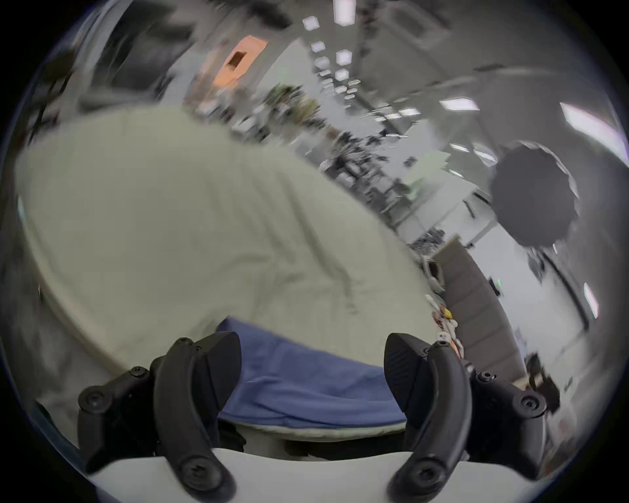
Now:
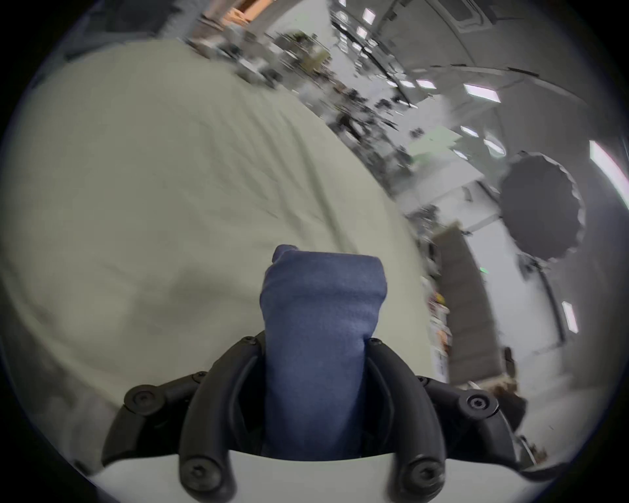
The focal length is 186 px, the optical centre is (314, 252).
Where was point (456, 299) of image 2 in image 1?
[465, 312]
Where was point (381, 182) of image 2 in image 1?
[382, 215]
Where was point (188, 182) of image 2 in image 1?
[190, 212]
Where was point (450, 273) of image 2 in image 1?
[455, 287]
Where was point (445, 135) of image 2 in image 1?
[436, 156]
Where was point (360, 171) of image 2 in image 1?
[351, 203]
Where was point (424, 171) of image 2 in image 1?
[422, 197]
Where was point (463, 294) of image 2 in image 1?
[474, 305]
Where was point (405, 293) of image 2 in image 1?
[404, 309]
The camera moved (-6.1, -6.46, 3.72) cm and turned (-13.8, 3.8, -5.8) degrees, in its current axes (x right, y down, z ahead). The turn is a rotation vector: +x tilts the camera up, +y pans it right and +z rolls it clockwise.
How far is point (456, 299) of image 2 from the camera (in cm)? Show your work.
Match in image 1: (465, 312)
Lens distortion: too large to triangulate
Estimated depth ~ 95.4 cm
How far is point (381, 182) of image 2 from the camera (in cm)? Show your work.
Match in image 1: (382, 215)
Lens distortion: too large to triangulate
Estimated depth ~ 384.5 cm
